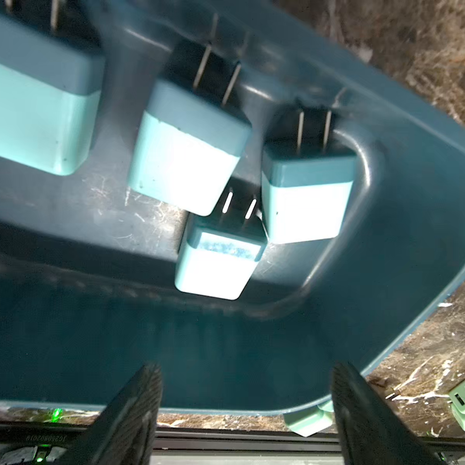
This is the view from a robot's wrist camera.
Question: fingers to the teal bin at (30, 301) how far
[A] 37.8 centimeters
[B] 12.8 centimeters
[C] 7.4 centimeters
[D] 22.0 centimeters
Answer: B

